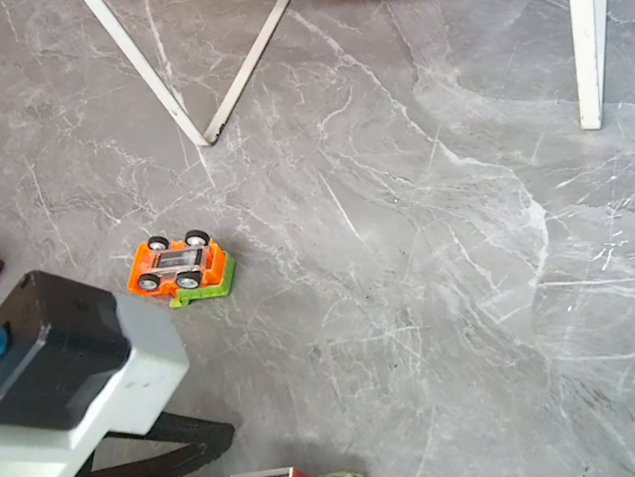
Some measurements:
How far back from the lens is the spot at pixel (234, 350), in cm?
34.6
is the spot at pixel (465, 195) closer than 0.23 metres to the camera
no
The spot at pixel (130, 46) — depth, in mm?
392
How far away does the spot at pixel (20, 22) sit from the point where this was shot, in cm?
70.0
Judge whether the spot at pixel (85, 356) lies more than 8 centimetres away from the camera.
yes
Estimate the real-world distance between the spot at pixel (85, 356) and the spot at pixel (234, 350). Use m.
0.164
